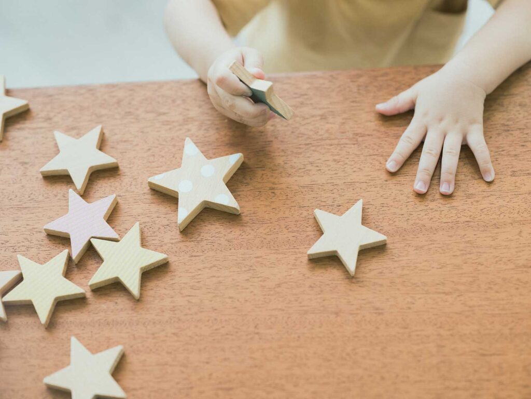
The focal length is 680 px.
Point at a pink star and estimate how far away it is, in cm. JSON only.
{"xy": [84, 223], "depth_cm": 52.7}
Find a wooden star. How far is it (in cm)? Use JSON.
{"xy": [199, 183], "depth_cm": 53.8}
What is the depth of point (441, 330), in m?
0.476
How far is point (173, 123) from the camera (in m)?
0.583
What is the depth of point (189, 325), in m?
0.486
